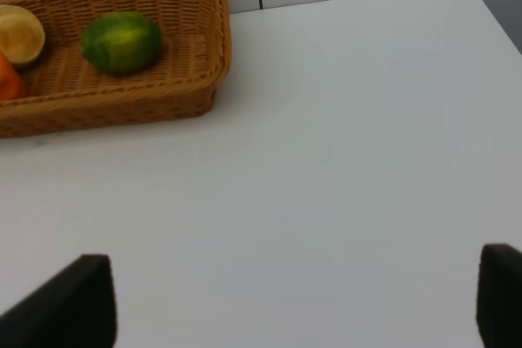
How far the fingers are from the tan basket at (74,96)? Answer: approximately 42.8 centimeters
